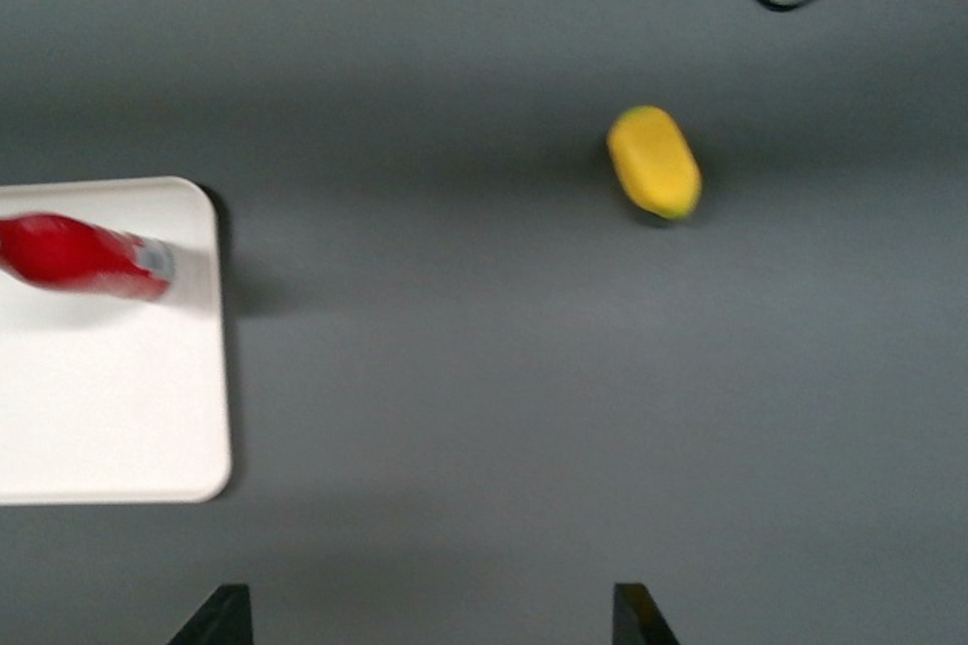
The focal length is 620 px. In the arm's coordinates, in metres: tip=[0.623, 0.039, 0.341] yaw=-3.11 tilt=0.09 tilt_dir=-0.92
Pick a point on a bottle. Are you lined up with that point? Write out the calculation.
Bottle: at (53, 251)
Where the gripper would land: (479, 426)
Gap right in the image ~ -0.263 m
Gap up in the image ~ 0.131 m
Image right, in the arm's axes = (cos(yaw), sin(yaw)) = (cos(-3.11), sin(-3.11)) = (-1.000, -0.032)
Image up, in the arm's axes = (-sin(yaw), cos(yaw)) = (0.032, -1.000)
Move = gap right * image right + gap up * image up = -0.263 * (-1.000, -0.032) + 0.131 * (0.032, -1.000) = (0.267, -0.123) m
Target = tip + move = (0.623, 0.039) + (0.267, -0.123) = (0.890, -0.084) m
Length of the move = sqrt(0.267**2 + (-0.123)**2) = 0.294 m
Lined up (within 0.02 m)? 0.294 >= 0.02, so no
